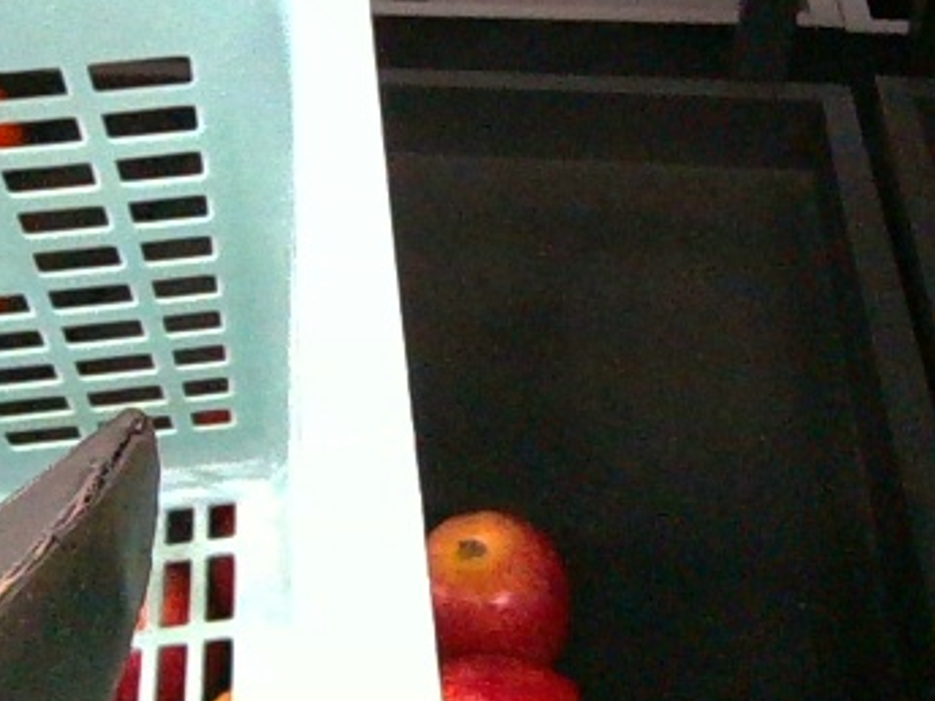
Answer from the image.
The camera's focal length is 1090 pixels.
**Would the basket seen at (235, 316) remain out ahead of the end effector after it moves 11 cm forward?
[a] Yes
[b] No**
[a]

**To grab the basket seen at (235, 316), do I steer left or right?
[a] right
[b] left**
[b]

